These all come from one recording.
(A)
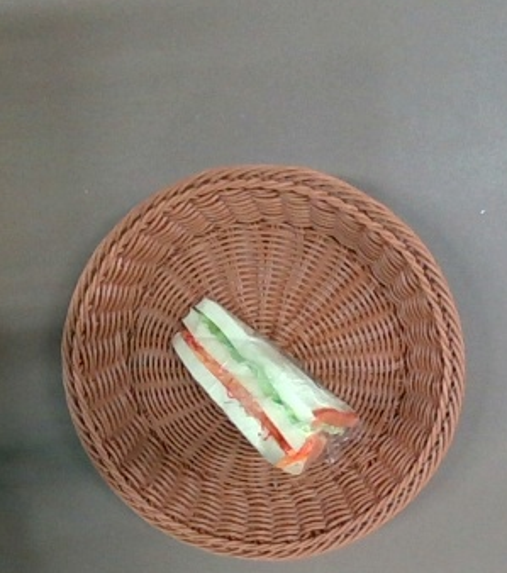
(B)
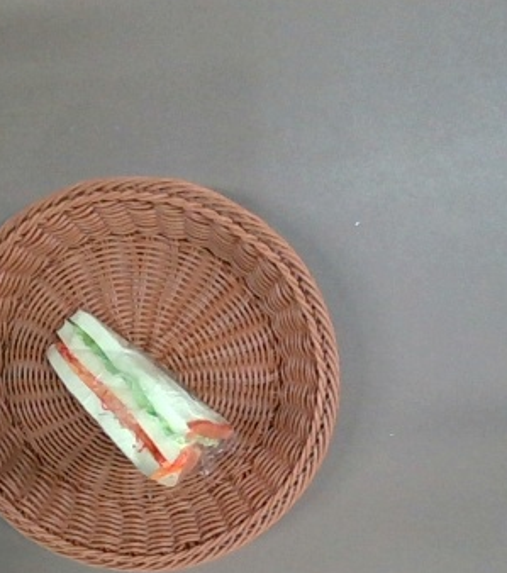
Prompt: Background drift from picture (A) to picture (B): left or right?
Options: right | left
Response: left

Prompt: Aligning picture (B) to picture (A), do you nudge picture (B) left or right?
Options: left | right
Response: right

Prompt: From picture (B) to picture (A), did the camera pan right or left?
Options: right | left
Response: left

